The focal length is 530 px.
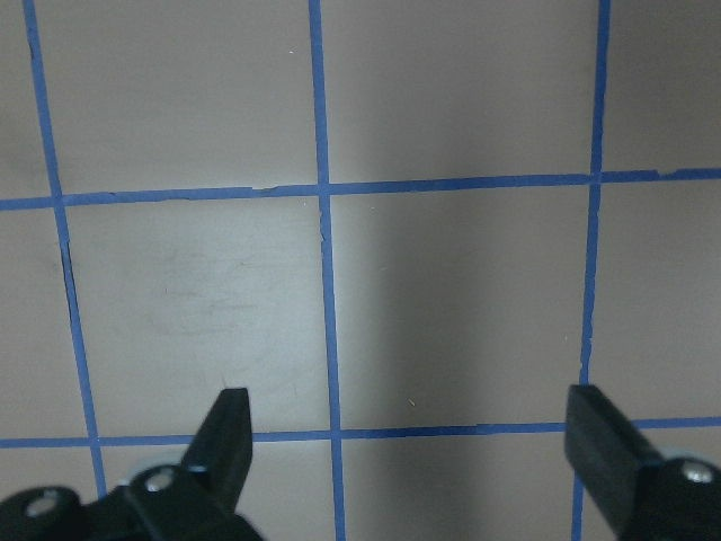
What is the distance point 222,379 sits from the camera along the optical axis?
1.660 ft

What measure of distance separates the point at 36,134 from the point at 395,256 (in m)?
0.334

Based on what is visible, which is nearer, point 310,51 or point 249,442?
point 249,442

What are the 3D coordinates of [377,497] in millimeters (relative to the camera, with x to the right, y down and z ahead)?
(8, 231, 531)

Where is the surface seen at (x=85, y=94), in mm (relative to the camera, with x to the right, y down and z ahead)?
(-245, -150, 452)

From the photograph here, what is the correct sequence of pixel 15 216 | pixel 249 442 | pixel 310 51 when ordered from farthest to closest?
pixel 15 216 > pixel 310 51 > pixel 249 442

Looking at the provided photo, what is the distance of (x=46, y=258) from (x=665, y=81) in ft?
1.867

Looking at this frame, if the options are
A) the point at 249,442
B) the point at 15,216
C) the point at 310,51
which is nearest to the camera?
the point at 249,442

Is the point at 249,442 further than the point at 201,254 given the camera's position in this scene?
No

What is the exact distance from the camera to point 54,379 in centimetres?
50.8

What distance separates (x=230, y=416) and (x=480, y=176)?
38.0 centimetres

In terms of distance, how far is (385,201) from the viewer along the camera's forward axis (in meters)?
0.469

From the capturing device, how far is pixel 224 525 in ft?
0.261

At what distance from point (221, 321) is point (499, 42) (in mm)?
349

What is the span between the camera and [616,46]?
0.440 m

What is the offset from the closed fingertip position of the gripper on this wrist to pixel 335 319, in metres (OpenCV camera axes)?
(-0.044, 0.009, 0.333)

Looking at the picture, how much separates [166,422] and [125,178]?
0.236 meters

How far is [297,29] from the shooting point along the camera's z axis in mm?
440

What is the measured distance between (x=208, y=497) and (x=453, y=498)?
0.485m

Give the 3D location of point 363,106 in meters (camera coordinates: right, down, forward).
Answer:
(-0.006, -0.139, 0.453)

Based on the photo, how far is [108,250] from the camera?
0.481m

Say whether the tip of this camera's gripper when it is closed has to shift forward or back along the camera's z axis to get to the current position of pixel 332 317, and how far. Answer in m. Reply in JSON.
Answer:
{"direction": "forward", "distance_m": 0.333}

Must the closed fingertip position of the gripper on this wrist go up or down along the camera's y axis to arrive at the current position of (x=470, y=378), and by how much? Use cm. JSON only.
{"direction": "down", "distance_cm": 6.6}

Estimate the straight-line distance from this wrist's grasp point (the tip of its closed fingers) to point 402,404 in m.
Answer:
0.363

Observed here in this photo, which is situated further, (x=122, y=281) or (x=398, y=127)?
(x=122, y=281)

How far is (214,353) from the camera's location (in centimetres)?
50.1

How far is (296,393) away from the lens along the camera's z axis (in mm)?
508
